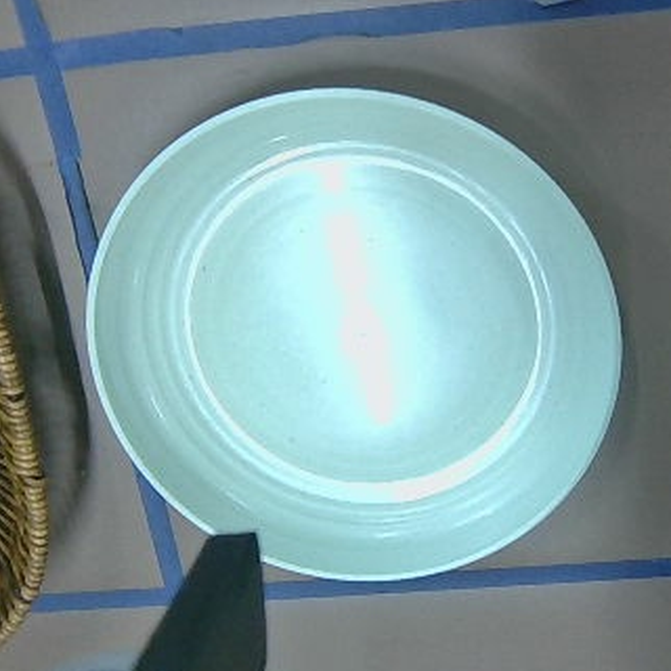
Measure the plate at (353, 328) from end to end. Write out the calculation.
Real span ≈ 19.5 cm
Edges: (89, 334), (619, 334)
Apparent span = 619 - 89 = 530 px
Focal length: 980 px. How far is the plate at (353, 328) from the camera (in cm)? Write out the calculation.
Distance from the camera = focal length × real span / apparent span = 980 × 19.5 / 530 = 36.1 cm
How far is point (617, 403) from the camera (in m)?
0.394
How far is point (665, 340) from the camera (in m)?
0.383
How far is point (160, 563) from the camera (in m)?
0.431
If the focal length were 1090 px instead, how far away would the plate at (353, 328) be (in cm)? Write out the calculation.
Distance from the camera = focal length × real span / apparent span = 1090 × 19.5 / 530 = 40.1 cm
